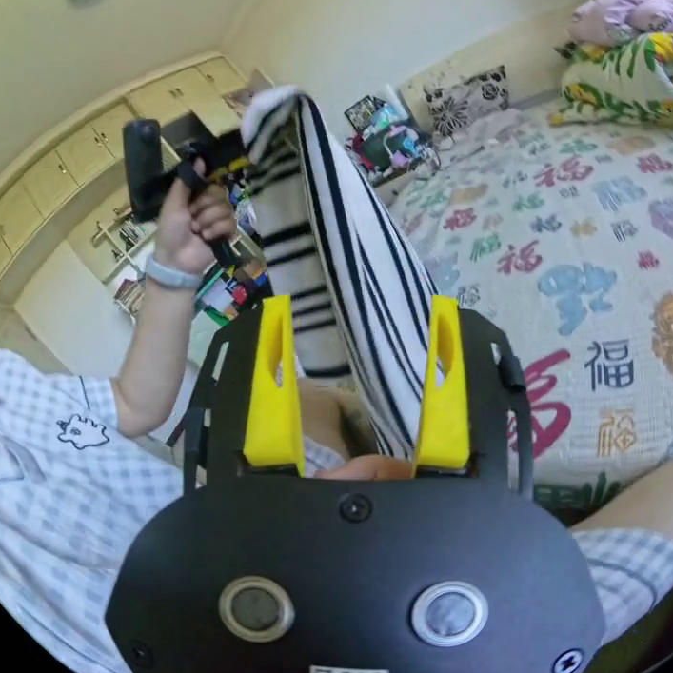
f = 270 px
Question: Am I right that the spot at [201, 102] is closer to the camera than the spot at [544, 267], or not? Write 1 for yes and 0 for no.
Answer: 0

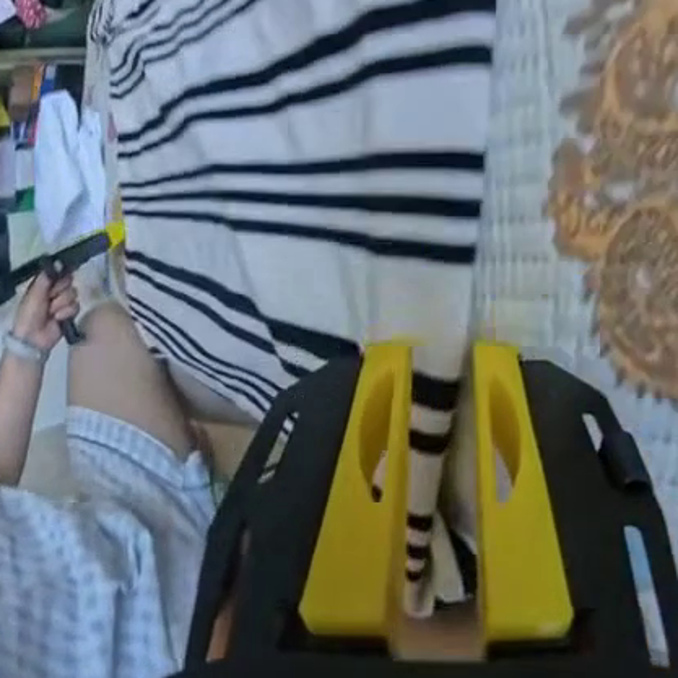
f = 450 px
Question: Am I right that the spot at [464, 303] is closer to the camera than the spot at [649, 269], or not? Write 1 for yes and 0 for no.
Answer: 0

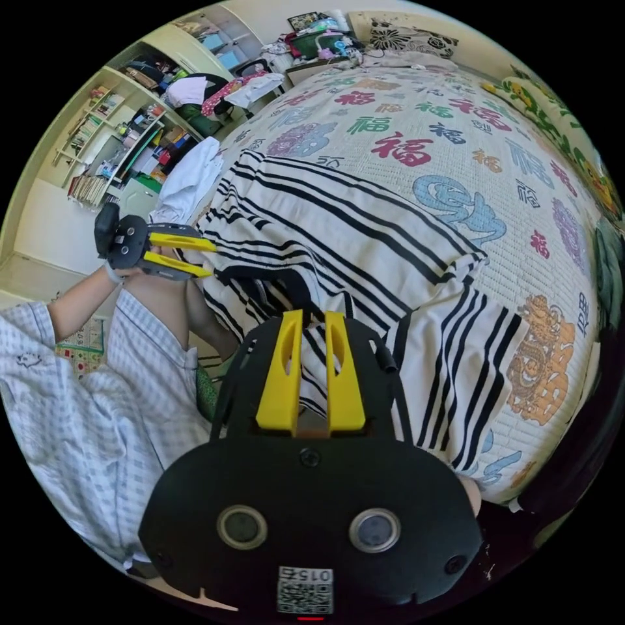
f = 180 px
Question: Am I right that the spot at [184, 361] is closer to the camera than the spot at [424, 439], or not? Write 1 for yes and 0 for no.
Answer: 0

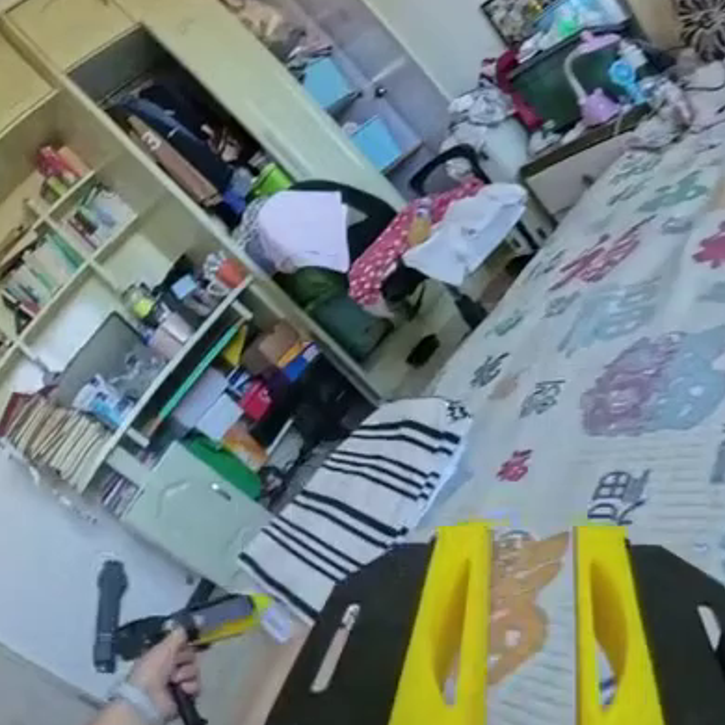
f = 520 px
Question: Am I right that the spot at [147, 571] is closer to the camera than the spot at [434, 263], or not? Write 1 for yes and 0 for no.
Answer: 0

